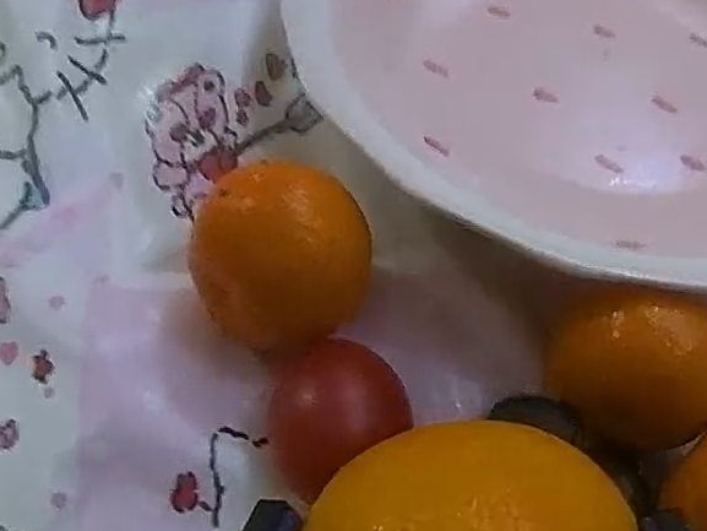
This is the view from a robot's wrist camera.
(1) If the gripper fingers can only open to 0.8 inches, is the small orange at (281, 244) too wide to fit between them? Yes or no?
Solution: yes
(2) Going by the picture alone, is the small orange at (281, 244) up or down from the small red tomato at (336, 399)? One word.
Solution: up
